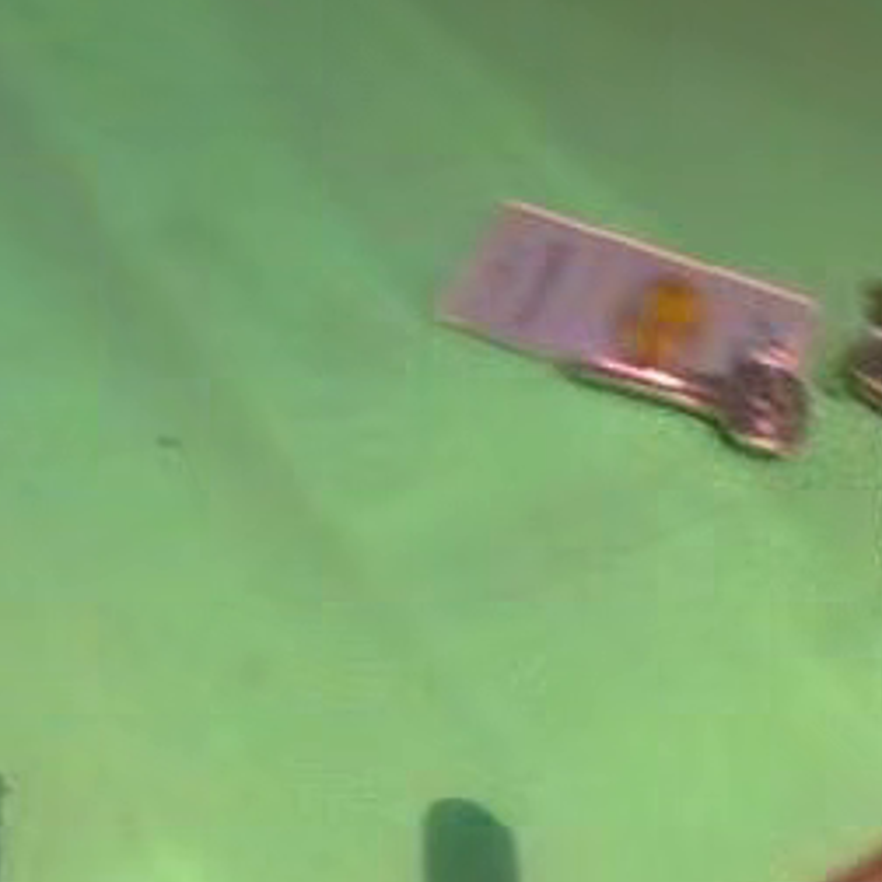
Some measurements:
Operator: Along whichever side is longest, how long is the tag in centimetres?
Robot: around 9.0 cm
Operator: Estimate the camera's range to the tag. Report lengths in centimetres.
Robot: Roughly 37.5 cm.
